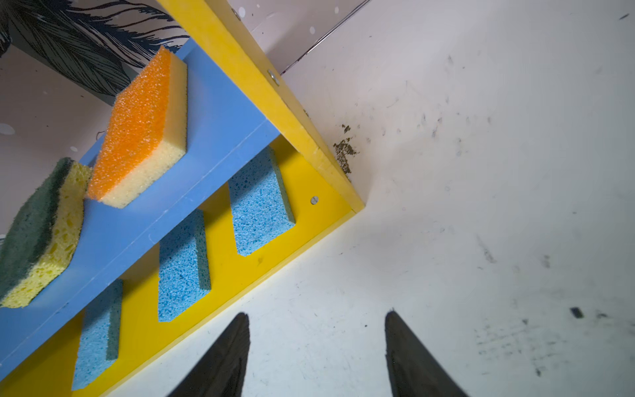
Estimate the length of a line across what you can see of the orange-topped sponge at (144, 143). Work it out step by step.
Real size ≈ 12.4 cm
Opposite edges: (125, 206), (172, 54)
Size in the image = √((172 − 125)² + (206 − 54)²) = 159 px
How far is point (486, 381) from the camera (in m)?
0.145
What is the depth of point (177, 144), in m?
0.139
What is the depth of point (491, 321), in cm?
15.5
